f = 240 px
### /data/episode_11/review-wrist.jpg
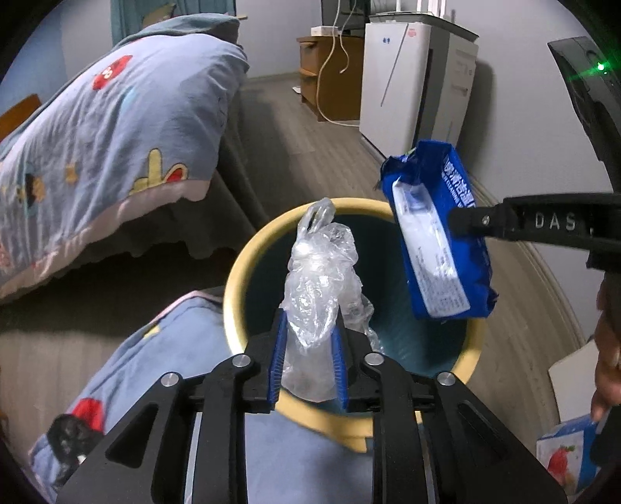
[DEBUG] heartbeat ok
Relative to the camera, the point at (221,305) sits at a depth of 264 millimetres.
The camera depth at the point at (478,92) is 517 millimetres.
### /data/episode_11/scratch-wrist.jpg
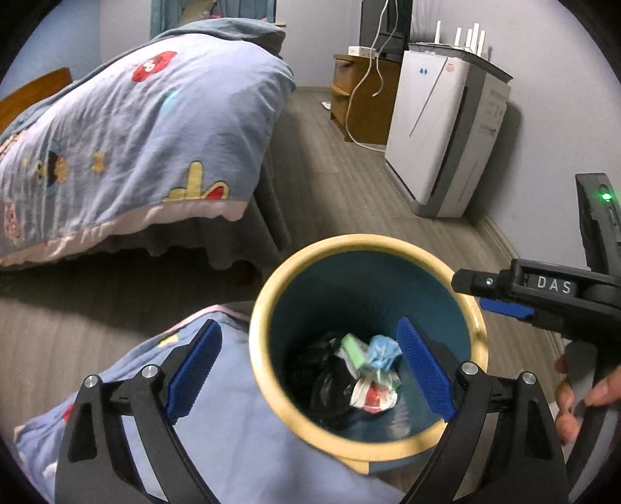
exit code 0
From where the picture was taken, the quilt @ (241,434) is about 167 millimetres away.
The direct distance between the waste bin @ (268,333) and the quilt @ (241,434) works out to 105 millimetres.
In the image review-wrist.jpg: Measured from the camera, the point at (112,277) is 529 millimetres away.
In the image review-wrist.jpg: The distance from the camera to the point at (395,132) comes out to 693 millimetres.
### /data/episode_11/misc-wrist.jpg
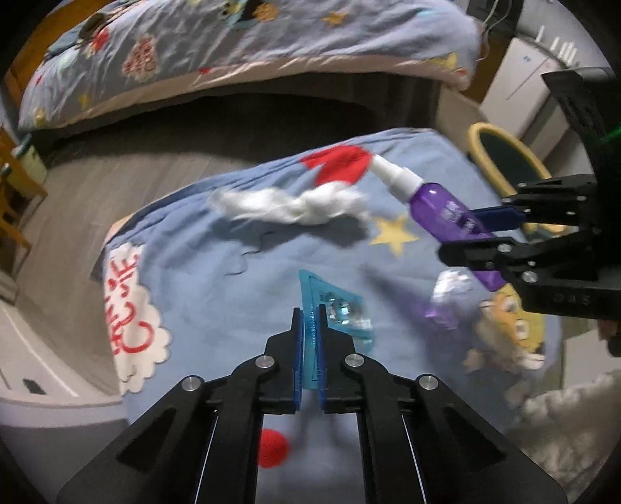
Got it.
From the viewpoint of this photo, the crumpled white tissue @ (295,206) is 218 millimetres away.
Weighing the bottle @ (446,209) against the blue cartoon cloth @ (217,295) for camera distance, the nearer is the bottle.
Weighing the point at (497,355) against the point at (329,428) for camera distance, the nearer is the point at (329,428).
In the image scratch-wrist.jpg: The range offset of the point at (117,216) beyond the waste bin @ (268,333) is 33 millimetres.
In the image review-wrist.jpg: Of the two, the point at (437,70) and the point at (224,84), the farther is the point at (437,70).
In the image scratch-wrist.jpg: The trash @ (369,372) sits 337 millimetres from the camera.
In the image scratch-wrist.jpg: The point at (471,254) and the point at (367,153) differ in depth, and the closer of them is the point at (471,254).
